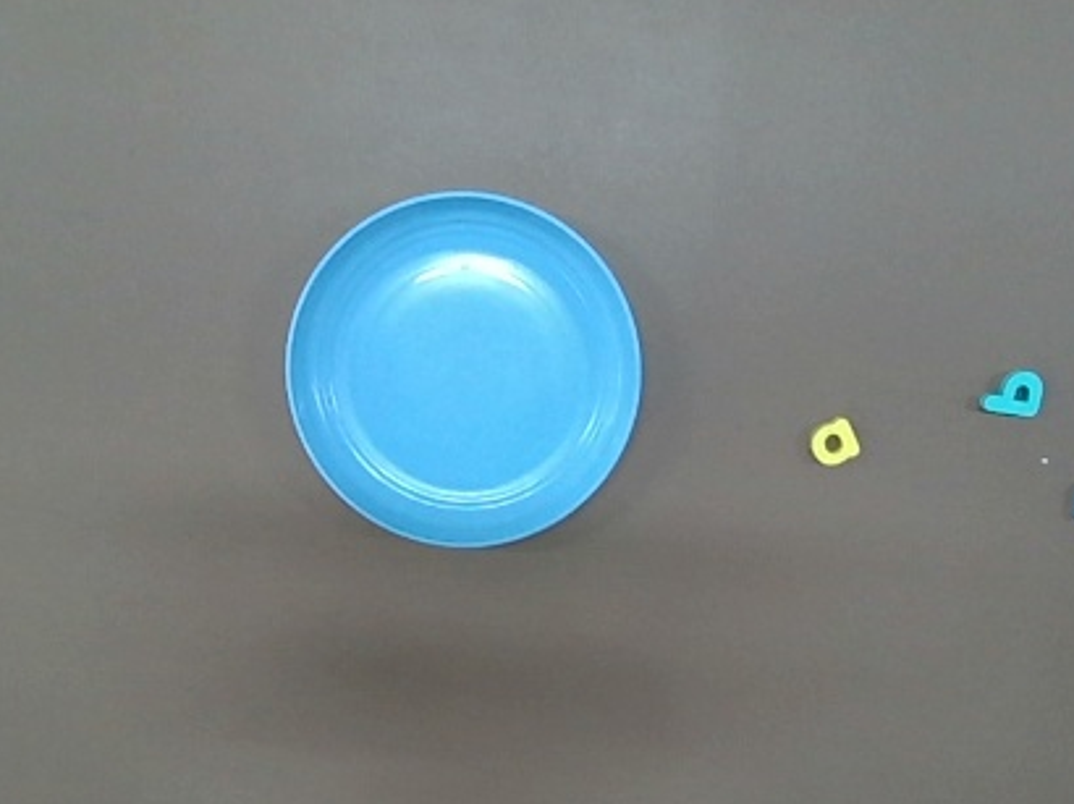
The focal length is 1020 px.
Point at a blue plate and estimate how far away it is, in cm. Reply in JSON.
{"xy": [462, 362], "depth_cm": 58.3}
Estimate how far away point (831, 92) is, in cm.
55.2
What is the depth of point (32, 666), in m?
0.636
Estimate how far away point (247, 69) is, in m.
0.558
